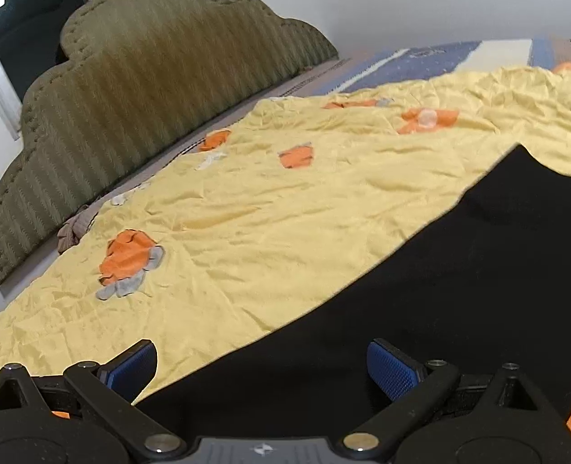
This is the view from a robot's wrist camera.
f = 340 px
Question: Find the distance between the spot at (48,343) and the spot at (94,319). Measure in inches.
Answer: 3.2

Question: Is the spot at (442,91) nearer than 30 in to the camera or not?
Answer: yes

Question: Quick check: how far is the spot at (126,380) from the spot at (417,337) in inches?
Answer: 5.3

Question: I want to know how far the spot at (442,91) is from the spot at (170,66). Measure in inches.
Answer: 45.1

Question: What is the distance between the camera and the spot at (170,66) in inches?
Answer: 49.1

